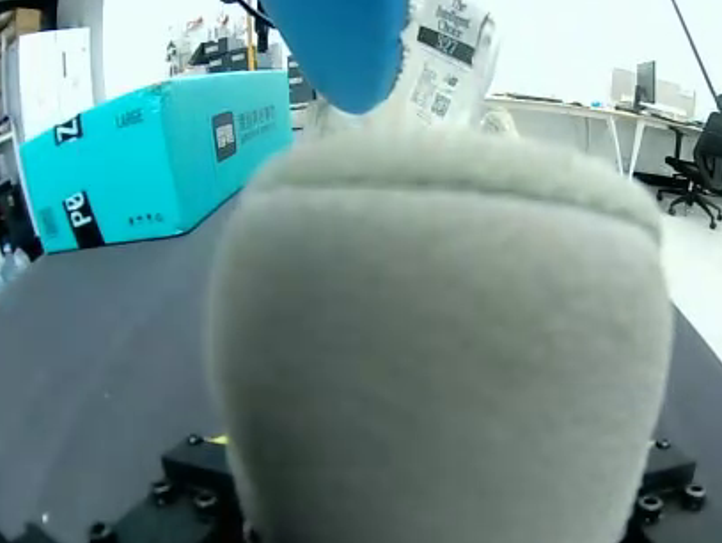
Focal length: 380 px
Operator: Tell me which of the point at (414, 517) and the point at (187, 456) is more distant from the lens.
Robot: the point at (187, 456)
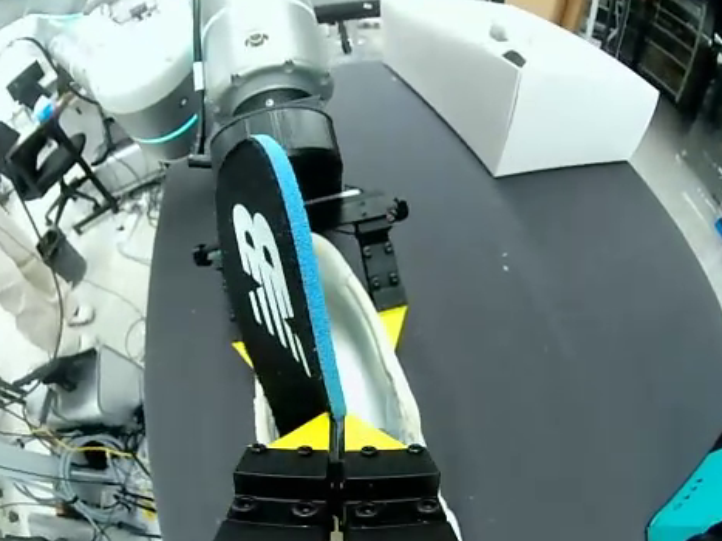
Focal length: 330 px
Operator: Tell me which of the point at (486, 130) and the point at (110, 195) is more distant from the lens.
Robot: the point at (110, 195)
